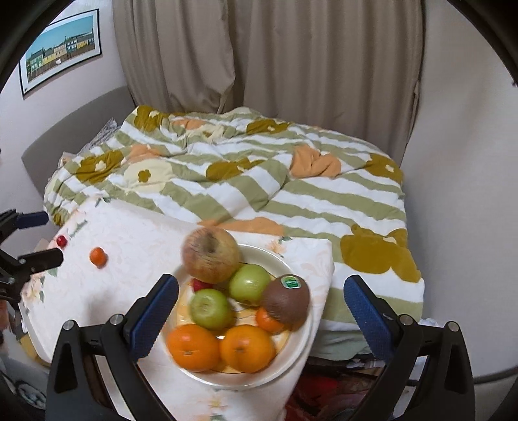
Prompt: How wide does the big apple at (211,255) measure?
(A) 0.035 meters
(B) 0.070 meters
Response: (B) 0.070 meters

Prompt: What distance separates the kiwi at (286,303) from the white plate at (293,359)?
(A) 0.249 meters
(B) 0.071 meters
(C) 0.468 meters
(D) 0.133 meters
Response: (B) 0.071 meters

